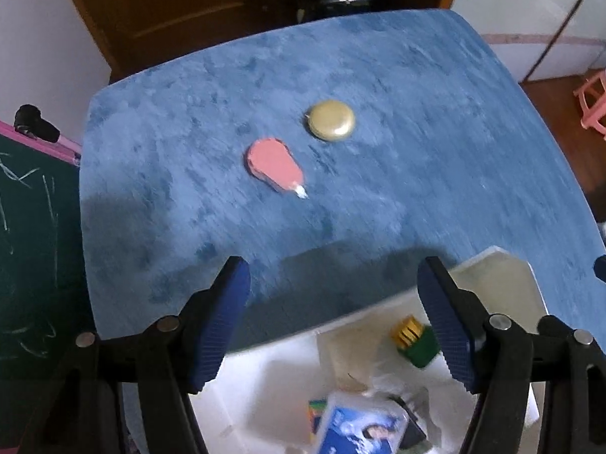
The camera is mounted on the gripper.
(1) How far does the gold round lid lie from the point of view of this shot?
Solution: 34.6cm
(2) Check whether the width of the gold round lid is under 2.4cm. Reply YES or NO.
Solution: NO
